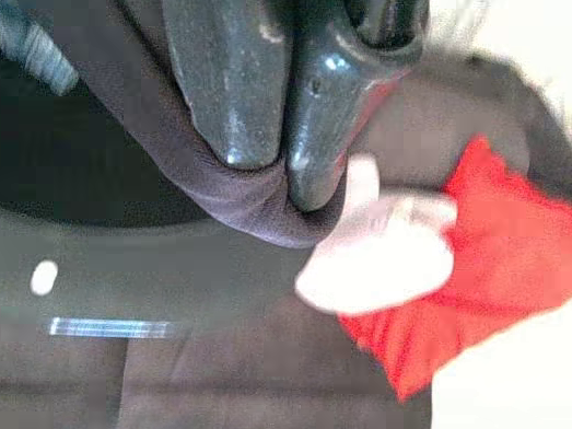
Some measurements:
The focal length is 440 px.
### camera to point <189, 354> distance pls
91.9 cm

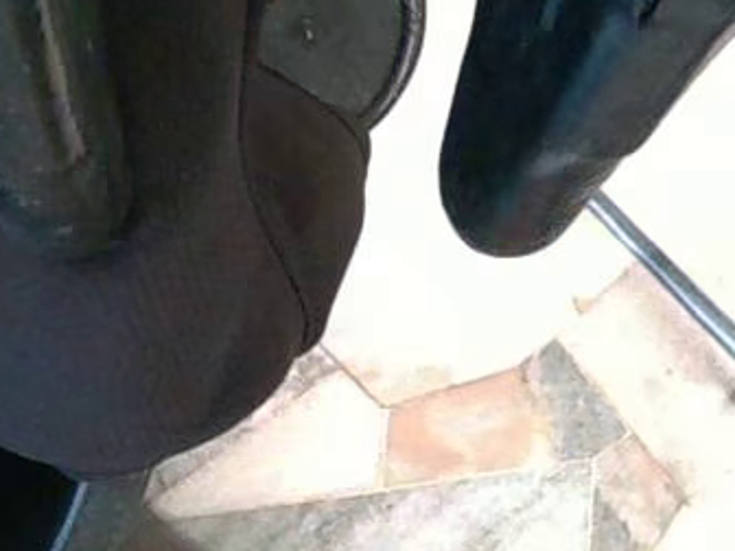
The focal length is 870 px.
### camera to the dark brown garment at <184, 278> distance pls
10.3 cm

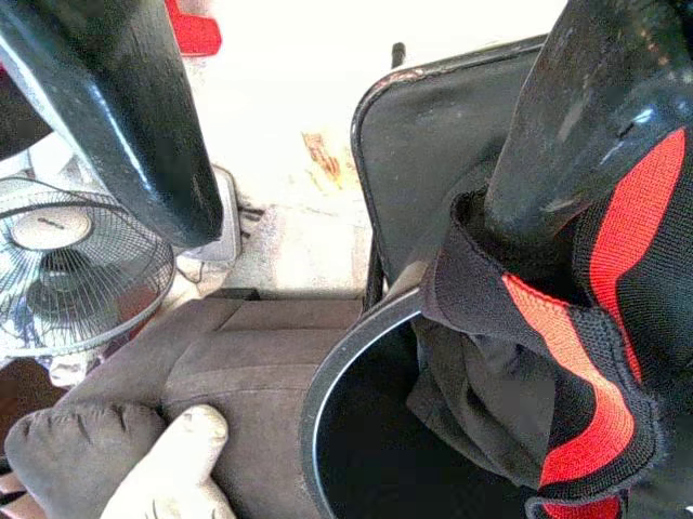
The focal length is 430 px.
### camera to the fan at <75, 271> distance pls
65.6 cm

